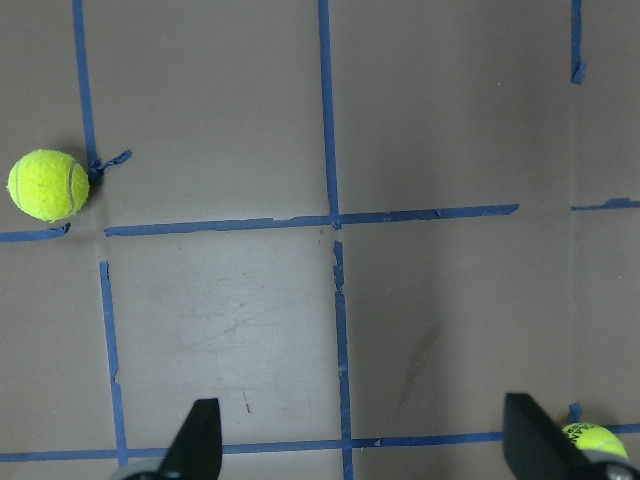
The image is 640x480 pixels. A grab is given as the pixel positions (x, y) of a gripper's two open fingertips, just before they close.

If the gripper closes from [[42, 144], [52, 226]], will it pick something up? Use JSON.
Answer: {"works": true}

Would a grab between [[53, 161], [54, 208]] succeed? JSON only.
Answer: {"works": false, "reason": "too_narrow"}

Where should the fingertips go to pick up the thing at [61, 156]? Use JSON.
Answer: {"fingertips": [[52, 139], [55, 229]]}

